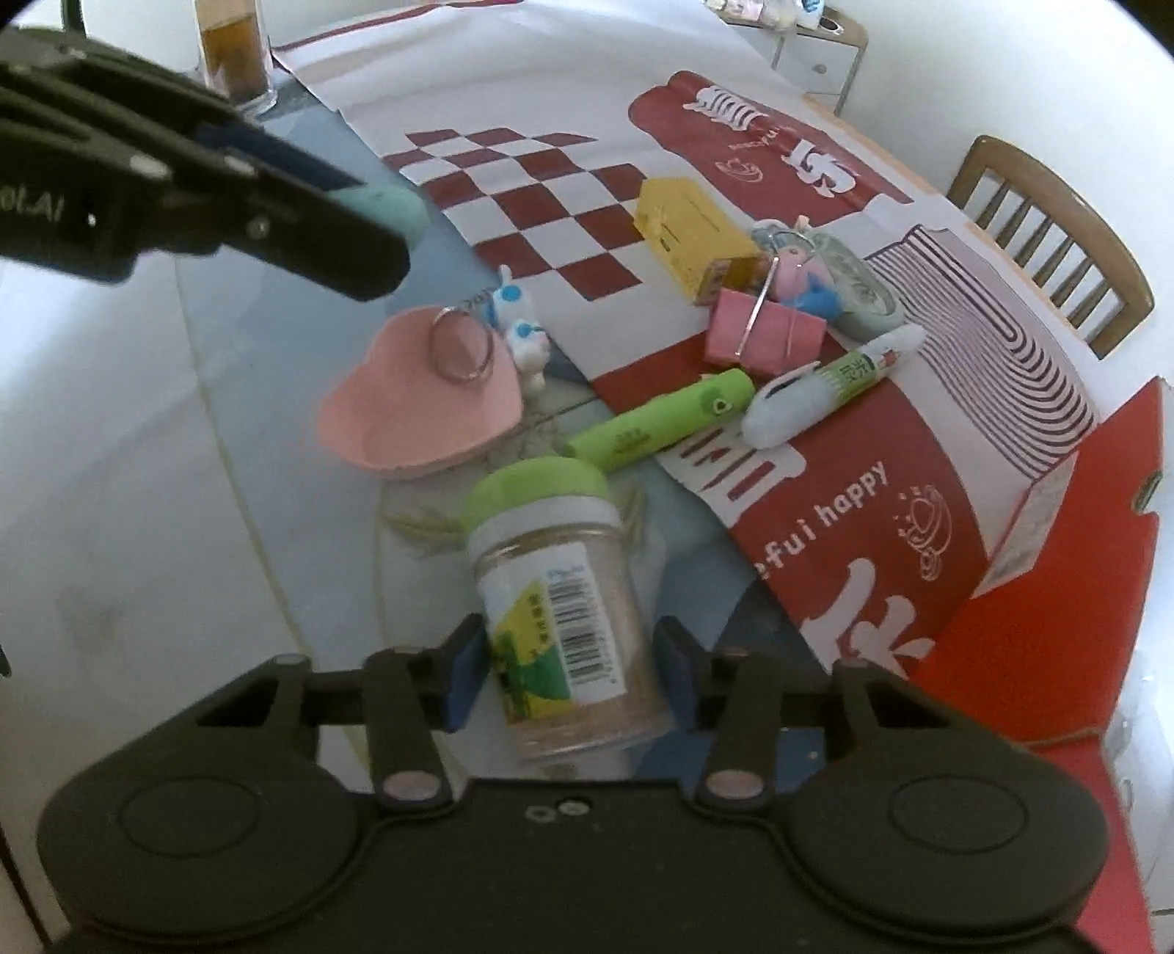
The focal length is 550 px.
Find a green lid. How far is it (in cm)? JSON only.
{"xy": [540, 478], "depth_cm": 13.1}
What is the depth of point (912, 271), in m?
0.285
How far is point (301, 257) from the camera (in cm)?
9.4
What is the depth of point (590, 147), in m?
0.299
